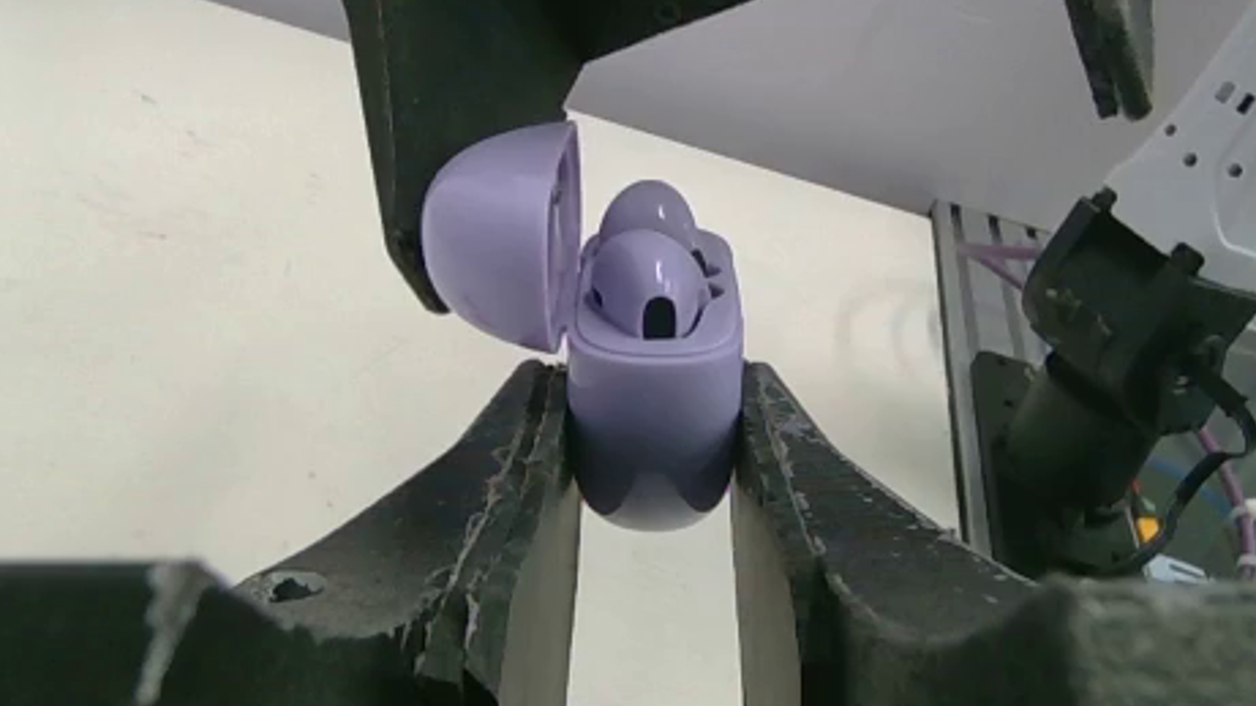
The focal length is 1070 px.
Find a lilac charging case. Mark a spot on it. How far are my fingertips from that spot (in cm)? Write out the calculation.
Where the fingertips would meet: at (655, 385), depth ≈ 14.9 cm
Lilac charging case: at (649, 314), depth ≈ 11.8 cm
Ahead = object depth - fingertip depth = 11.8 - 14.9 = -3.1 cm
Right of the fingertips ≈ -0.1 cm
Down from the fingertips ≈ -1.2 cm
Distance = √(ahead² + right² + down²) = √((-3.1)² + (-0.1)² + (-1.2)²) = 3.3 cm
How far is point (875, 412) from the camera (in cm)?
55.2
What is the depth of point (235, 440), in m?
0.43
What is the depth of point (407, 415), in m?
0.46
